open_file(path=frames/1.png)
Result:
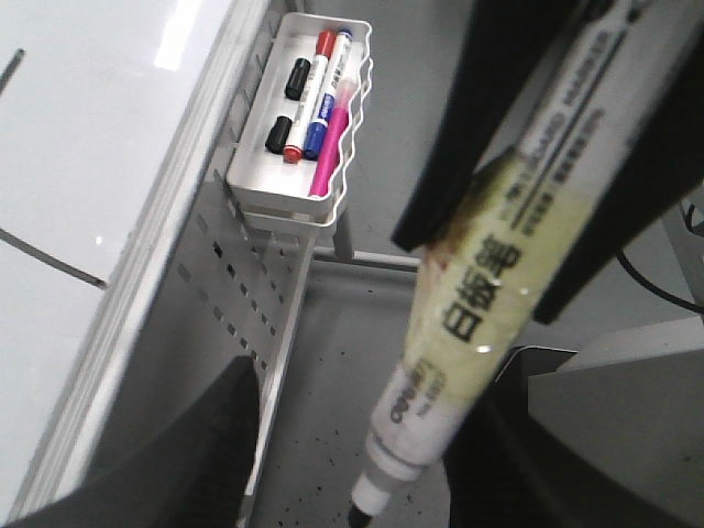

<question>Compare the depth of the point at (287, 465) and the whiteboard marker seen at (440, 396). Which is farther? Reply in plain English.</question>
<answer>The point at (287, 465) lies farther out.</answer>
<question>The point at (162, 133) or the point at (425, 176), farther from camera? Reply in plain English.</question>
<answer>The point at (162, 133) is farther.</answer>
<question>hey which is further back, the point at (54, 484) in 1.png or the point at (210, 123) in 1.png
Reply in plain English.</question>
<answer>The point at (210, 123) in 1.png, it's more distant.</answer>
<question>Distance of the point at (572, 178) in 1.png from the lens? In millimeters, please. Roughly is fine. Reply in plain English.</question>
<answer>About 102 mm.</answer>
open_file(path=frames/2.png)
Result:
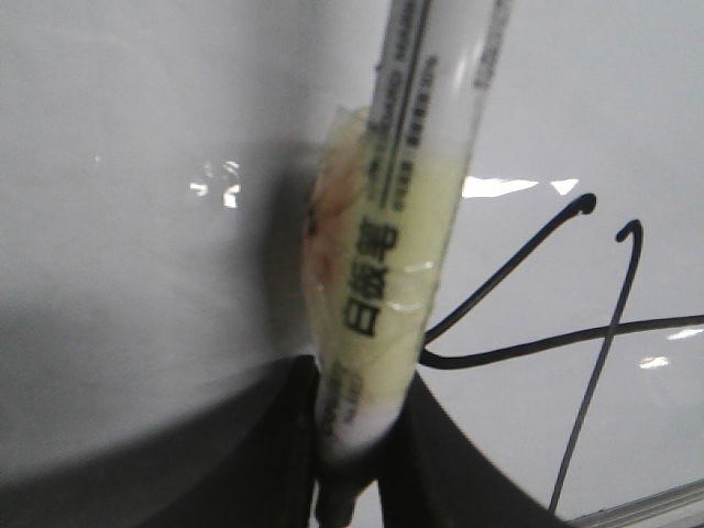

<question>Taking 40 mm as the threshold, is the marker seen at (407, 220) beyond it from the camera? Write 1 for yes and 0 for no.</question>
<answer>1</answer>
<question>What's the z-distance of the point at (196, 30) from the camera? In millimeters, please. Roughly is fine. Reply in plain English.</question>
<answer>Roughly 81 mm from the viewpoint.</answer>
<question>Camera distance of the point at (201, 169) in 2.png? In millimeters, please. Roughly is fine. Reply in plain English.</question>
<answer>88 mm from the camera.</answer>
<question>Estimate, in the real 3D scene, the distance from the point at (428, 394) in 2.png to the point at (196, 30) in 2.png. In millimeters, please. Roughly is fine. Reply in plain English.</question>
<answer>Straight line: 71 mm.</answer>
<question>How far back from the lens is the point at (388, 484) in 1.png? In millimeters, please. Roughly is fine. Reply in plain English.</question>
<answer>Approximately 130 mm.</answer>
